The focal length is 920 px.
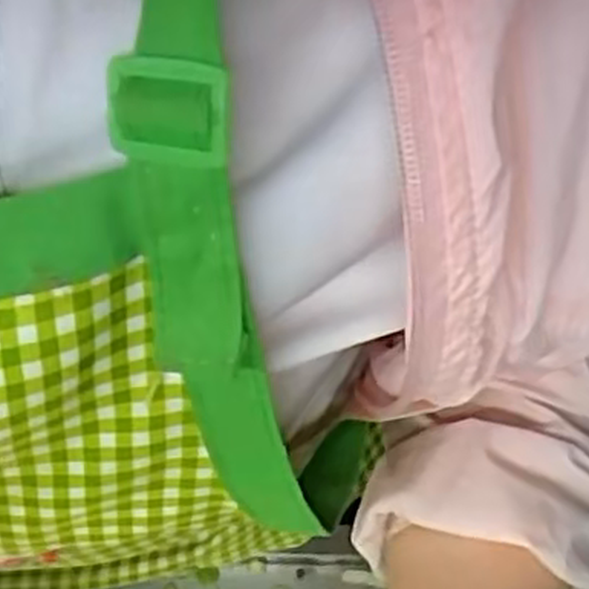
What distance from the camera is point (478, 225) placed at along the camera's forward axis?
0.20 metres

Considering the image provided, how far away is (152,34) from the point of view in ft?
0.64

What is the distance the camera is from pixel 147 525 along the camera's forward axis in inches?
11.21

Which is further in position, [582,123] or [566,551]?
[566,551]

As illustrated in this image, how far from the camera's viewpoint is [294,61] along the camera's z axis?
0.22 metres

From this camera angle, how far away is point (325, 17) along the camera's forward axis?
0.702 feet

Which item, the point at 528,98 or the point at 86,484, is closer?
the point at 528,98

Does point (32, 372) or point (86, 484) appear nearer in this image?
point (32, 372)

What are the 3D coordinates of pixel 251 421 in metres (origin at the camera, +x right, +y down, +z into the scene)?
(-0.012, 0.035, 0.251)

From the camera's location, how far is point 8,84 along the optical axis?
210 millimetres

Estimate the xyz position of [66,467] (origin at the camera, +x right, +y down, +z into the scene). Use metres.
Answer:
(-0.066, 0.050, 0.260)

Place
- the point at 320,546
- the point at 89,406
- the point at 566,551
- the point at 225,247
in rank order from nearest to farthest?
the point at 225,247, the point at 89,406, the point at 566,551, the point at 320,546

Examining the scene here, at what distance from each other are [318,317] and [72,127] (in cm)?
9.1

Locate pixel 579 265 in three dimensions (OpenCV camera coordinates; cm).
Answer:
(6.8, -0.7, 22.5)

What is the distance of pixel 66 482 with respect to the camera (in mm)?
263

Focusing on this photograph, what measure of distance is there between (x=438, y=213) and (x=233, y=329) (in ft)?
0.19

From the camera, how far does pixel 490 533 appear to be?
328 mm

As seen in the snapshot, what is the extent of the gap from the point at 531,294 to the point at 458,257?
1.18 inches

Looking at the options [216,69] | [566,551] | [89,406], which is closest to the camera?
[216,69]

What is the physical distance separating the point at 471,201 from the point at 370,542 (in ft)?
0.76

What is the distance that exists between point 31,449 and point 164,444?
0.04m

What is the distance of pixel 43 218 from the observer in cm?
21.3

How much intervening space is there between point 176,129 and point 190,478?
0.12 meters
